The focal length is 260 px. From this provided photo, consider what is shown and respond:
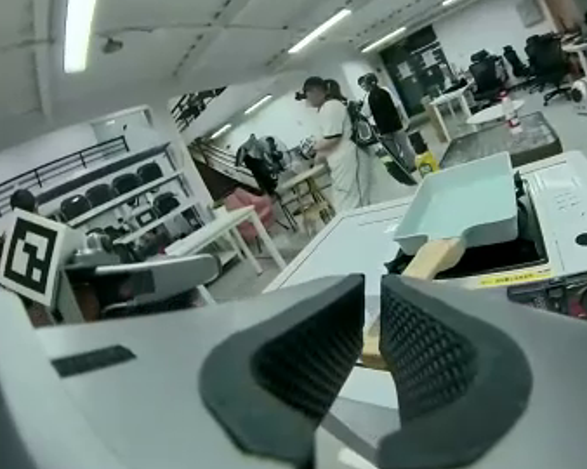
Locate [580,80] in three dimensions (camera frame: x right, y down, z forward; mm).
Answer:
(3086, -1495, 1390)

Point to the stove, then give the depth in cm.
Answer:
(584,238), 17.5 cm

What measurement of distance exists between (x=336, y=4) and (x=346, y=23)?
682 mm

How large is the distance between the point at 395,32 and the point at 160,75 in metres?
4.186

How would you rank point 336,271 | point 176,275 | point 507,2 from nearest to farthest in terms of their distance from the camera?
point 176,275
point 336,271
point 507,2

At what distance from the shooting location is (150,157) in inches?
137.94

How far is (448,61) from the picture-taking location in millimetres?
3672

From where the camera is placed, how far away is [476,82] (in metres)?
3.209

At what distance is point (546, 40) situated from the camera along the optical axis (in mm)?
2030

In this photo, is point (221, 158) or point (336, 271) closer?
point (336, 271)

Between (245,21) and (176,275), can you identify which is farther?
(245,21)

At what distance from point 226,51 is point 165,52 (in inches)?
38.76

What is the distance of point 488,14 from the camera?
8.942 feet

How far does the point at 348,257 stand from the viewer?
0.668 m

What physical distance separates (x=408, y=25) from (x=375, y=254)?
523.7cm

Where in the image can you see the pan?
(471, 204)

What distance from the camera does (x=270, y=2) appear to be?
101.03 inches

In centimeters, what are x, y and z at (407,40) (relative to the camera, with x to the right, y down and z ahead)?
(197.3, -358.0, 366.9)

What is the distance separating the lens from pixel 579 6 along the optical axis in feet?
3.763
